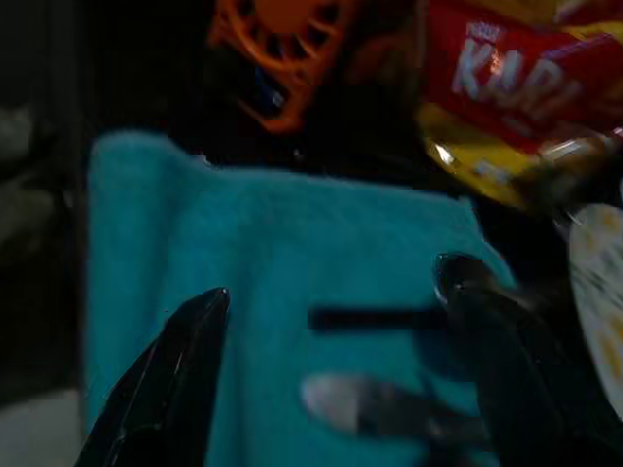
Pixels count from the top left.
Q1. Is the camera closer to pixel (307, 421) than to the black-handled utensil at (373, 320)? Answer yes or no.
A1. Yes.

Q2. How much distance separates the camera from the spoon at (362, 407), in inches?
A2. The spoon at (362, 407) sits about 5.2 inches away.

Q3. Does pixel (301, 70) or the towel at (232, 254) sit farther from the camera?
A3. That would be pixel (301, 70).

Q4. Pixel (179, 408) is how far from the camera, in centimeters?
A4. Pixel (179, 408) sits about 7.3 centimeters away.

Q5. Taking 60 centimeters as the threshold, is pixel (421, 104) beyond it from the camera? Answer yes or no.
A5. No.

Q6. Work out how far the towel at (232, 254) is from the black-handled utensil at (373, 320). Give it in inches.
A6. It comes to 2.2 inches.

